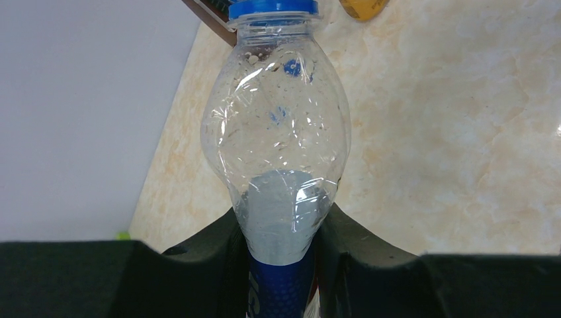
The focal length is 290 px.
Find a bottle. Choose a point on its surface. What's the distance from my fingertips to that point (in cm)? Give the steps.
Where the fingertips would meet: at (285, 196), depth ≈ 14.9 cm
Bottle: at (275, 125), depth ≈ 8.8 cm
Forward = object depth - fingertip depth = 8.8 - 14.9 = -6.1 cm
Right of the fingertips ≈ -0.3 cm
Down from the fingertips ≈ -3.0 cm
Straight-line distance = √(forward² + right² + down²) = √((-6.1)² + (-0.3)² + (-3.0)²) = 6.8 cm
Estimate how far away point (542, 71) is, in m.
0.25
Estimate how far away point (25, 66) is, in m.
0.49
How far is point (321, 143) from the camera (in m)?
0.09
